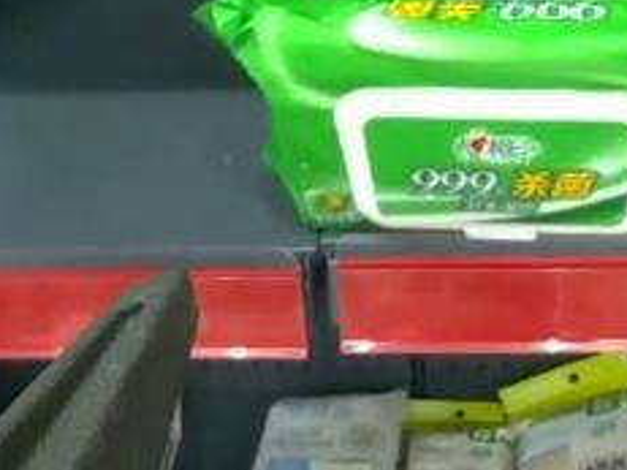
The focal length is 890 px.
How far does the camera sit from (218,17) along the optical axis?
342 millimetres

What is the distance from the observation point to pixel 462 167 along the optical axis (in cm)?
32.9

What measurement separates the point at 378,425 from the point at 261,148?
0.39 metres

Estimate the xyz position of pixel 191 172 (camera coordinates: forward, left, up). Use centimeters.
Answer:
(44.4, 5.5, 2.8)

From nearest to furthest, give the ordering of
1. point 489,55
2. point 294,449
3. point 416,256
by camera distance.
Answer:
point 489,55, point 416,256, point 294,449

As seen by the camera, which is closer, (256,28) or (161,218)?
(256,28)

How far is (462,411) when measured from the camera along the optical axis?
805 millimetres

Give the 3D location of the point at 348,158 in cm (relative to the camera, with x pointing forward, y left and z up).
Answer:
(34.2, -1.4, 2.8)

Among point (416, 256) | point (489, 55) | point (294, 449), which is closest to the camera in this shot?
point (489, 55)

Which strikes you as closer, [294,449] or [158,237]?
[158,237]

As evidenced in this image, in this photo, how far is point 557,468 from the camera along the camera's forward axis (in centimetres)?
69.6

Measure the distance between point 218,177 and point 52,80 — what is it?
15.0 centimetres

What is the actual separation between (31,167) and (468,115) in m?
0.24

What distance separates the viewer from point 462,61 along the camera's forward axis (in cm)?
30.0

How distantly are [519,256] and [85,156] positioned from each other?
224 millimetres

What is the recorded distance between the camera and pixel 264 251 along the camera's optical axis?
15.35 inches

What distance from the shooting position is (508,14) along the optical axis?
0.999ft

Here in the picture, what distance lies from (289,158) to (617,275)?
0.454ft

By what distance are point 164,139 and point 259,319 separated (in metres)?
0.13

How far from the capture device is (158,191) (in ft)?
1.42

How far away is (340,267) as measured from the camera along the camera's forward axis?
1.227 feet

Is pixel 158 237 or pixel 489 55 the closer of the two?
pixel 489 55

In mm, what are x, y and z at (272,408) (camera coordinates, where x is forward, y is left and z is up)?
(798, 34, -154)
